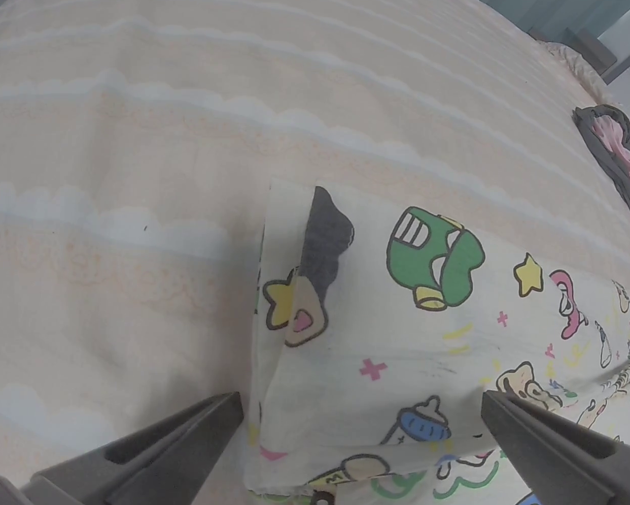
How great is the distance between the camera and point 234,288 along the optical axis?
9.4cm

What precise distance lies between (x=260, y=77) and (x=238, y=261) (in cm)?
11.5

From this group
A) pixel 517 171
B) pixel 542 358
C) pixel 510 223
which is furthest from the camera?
pixel 517 171

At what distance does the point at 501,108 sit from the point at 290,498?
1.136 feet

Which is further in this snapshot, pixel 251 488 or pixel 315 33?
pixel 315 33

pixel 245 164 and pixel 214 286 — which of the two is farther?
pixel 245 164

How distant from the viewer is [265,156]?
0.12 metres

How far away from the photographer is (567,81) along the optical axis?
0.52 meters

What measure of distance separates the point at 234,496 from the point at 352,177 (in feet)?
0.45

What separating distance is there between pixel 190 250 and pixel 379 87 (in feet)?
0.53

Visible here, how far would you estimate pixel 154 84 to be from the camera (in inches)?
4.87

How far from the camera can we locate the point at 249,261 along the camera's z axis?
99mm

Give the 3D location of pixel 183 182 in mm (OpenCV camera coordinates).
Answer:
(-55, -29, 105)

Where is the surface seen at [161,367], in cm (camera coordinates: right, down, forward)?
(-5.2, 3.7, 7.8)

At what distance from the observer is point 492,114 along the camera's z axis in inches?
7.94

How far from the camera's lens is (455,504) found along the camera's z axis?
72mm

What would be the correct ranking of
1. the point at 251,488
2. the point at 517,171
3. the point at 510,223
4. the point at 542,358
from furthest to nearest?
the point at 517,171 > the point at 510,223 > the point at 542,358 > the point at 251,488

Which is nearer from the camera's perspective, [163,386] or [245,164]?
[163,386]

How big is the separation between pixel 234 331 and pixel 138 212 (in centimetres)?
6.1

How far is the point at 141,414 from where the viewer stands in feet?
0.23

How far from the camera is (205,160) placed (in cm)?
11.2

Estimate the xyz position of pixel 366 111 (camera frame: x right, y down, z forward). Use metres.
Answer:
(0.030, -0.087, 0.150)

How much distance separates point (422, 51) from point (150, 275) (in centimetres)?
29.9
